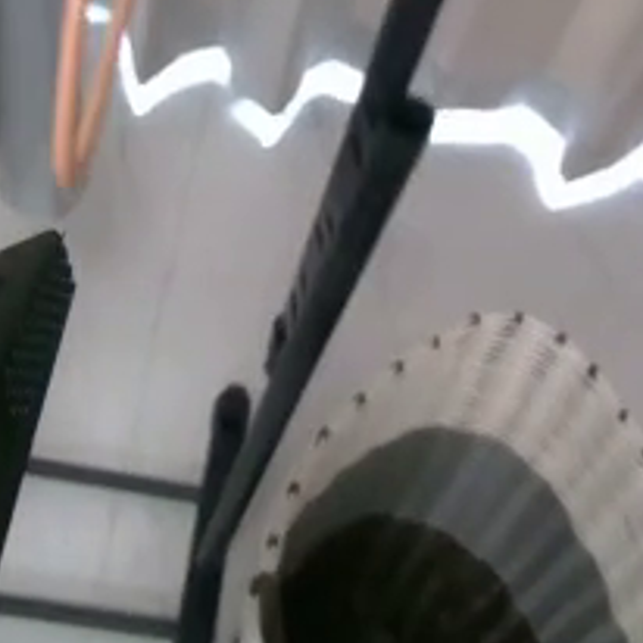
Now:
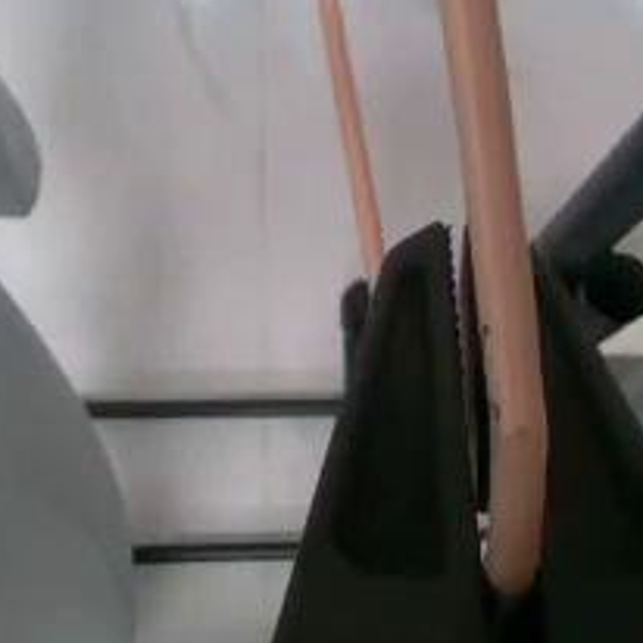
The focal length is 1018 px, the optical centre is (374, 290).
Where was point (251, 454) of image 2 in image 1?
[95, 526]
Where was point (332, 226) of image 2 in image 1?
[225, 340]
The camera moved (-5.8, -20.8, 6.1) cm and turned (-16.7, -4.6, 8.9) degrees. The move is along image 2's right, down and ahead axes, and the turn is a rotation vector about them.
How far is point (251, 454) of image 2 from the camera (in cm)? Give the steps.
Match in image 1: (95, 526)
Lens distortion: small
Without the rotation = (95, 526) rotated by (16.7, 4.6, -8.9) degrees = (203, 257)
Shift in y = 257 - 454 = -197 px
Pixels from centre = 257 - 290 = -33 px
Depth = (focal length * move down - pixels from centre * move ahead) / shift = (1018 * (-20.8) - (-33) * 6.1) / (-197) = (-21174.4 - (-201.3)) / (-197) = -20973.1 / (-197) = 106.5 cm
